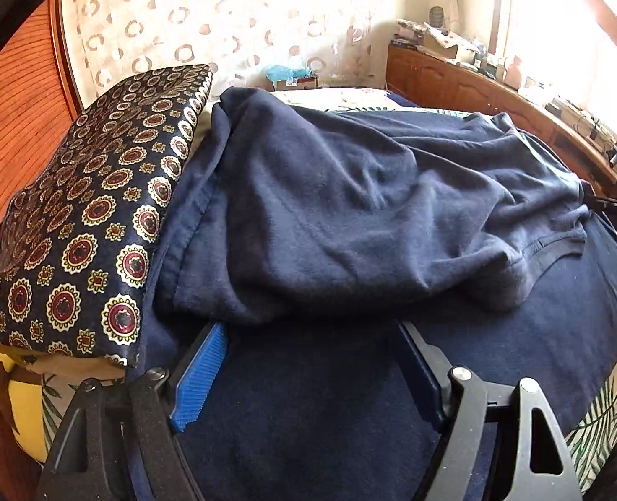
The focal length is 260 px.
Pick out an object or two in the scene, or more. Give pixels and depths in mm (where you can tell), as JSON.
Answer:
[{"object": "dark navy garment", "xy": [357, 209], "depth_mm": 134}, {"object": "patterned cushion", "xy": [84, 226]}]

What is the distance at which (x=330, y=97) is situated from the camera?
3.361ft

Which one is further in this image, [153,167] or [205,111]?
[205,111]

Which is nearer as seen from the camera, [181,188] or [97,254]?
[97,254]

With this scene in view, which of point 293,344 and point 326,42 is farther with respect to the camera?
point 326,42

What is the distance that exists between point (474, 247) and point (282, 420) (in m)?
0.12

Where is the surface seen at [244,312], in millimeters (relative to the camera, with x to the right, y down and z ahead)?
(-27, 26, 104)

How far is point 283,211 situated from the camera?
0.413ft

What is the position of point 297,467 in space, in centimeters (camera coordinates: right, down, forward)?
(-0.5, 8.7, 7.7)

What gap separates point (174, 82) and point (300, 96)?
1009mm

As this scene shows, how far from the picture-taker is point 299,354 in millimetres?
111

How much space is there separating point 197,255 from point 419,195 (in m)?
0.12

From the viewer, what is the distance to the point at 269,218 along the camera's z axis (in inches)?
4.71

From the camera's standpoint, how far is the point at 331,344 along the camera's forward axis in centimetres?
11.3

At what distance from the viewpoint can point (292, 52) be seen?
1.43m

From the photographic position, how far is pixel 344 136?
17.4 centimetres

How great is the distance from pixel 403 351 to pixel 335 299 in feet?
0.12

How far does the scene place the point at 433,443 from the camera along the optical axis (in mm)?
77
